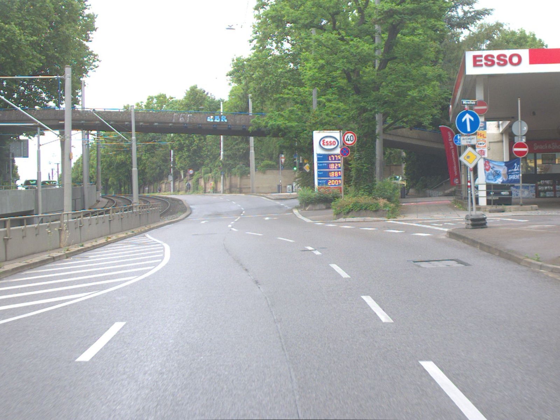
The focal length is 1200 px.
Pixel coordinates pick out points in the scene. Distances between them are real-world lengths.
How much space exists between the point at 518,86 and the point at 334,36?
12.0 m

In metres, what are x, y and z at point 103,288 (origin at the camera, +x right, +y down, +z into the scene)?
(-2.69, 1.19, 18.32)

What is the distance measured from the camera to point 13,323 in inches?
529

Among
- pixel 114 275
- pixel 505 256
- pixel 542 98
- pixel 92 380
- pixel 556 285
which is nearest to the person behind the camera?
pixel 92 380

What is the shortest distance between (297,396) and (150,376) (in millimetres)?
1410

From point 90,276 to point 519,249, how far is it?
7.80 metres

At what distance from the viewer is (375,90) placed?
159ft

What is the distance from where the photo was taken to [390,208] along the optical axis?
45342mm

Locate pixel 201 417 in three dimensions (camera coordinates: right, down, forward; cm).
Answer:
(-53, 139, 809)

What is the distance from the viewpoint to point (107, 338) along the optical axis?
39.9 feet

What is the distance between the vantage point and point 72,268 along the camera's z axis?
74.5 ft

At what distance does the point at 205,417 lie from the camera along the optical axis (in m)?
8.09

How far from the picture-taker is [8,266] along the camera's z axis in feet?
68.7

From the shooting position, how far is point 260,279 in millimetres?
19301

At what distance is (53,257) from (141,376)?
16.2m

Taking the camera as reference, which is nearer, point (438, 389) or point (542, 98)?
point (438, 389)

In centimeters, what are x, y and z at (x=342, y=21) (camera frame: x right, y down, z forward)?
(249, -748, 4776)

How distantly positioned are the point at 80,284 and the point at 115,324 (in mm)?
5777

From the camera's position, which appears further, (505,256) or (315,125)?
(315,125)

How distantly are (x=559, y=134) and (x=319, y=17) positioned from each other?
104ft

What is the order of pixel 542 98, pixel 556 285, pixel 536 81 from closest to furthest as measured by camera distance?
1. pixel 556 285
2. pixel 536 81
3. pixel 542 98

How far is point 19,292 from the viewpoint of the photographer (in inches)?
686

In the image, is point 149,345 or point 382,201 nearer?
point 149,345
